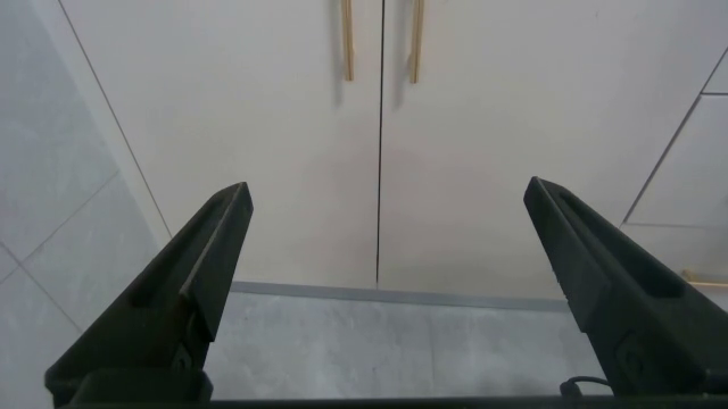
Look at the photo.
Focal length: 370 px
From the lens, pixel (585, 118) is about 47.8 cm away.
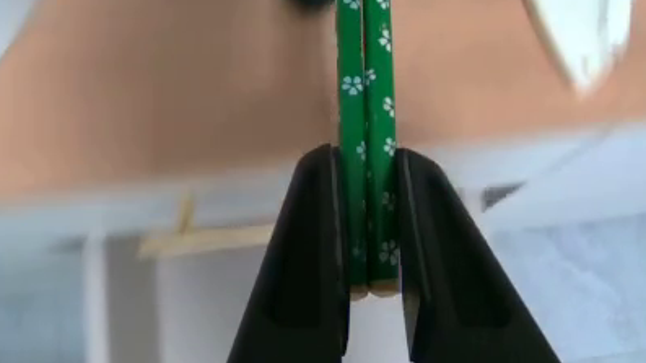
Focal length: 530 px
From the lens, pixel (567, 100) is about 19.4 cm away.
